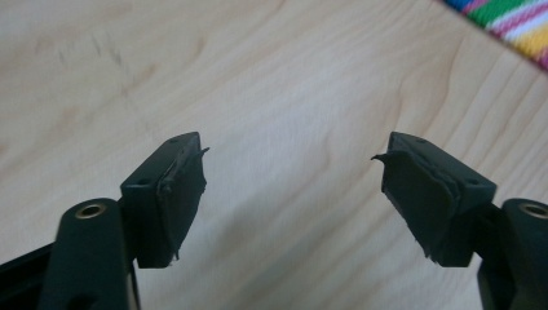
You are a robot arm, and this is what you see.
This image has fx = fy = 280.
- The sweater seen at column 511, row 26 vs pixel column 123, row 144: is the first one nearer the camera?
A: Yes
B: No
- B
- what depth is pixel column 208, row 211 at
A: 5.0 inches
B: 18.8 inches
C: 7.7 inches
D: 12.1 inches
- A
- At what distance from the camera does pixel column 204, row 296 appear?
A: 4.4 inches
B: 8.2 inches
C: 15.4 inches
D: 2.4 inches
- A
- Check: pixel column 27, row 156 nearer than 2.9 inches to camera?
A: No
B: Yes
- A
- The sweater seen at column 511, row 26 from pixel column 123, row 144, distance?
A: 1.9 inches
B: 9.1 inches
C: 19.9 inches
D: 4.2 inches
- B
- Depth to pixel column 141, row 48, please.
A: 10.8 inches
B: 4.1 inches
C: 17.7 inches
D: 6.7 inches
- D
